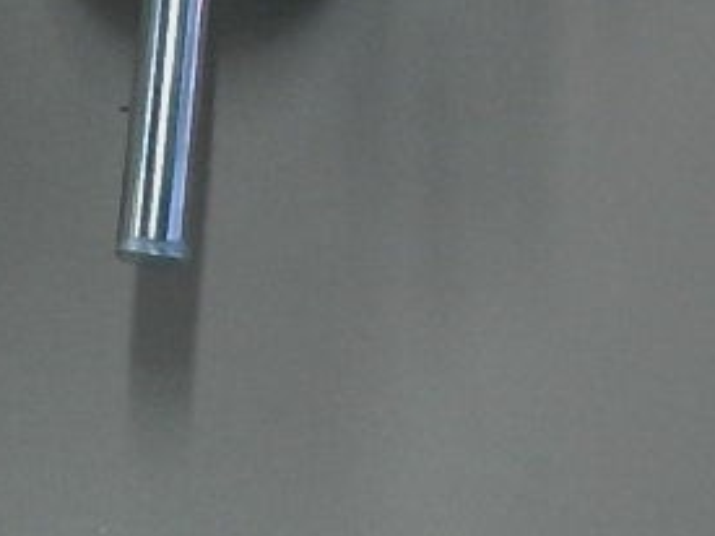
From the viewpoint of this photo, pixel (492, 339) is 36 centimetres away.
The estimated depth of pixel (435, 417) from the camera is 36 centimetres.
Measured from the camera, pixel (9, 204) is 34 centimetres away.
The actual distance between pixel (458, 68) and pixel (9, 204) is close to 14 centimetres.
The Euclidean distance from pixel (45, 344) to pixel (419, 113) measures 13 centimetres.
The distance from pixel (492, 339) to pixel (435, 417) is 3 centimetres.
